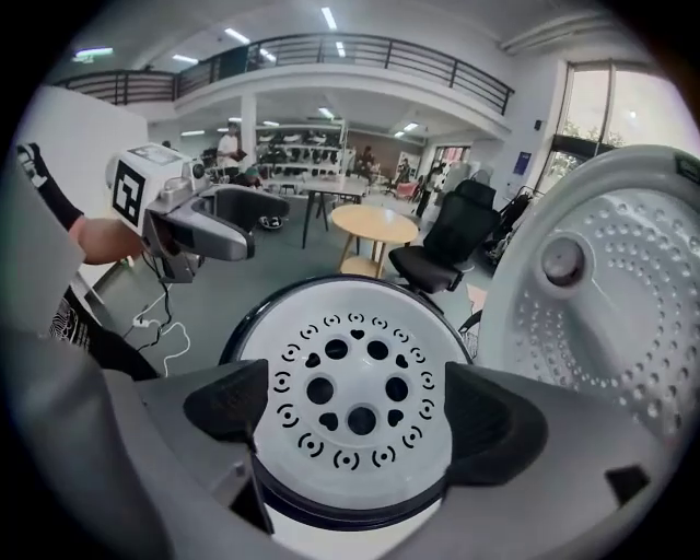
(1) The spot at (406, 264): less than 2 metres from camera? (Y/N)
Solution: Y.
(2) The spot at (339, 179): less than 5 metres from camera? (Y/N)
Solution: Y.
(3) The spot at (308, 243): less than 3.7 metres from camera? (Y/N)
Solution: Y.
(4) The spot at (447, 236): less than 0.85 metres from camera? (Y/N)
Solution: N.
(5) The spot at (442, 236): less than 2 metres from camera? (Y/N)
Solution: Y.
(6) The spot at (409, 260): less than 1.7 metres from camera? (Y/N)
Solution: Y.
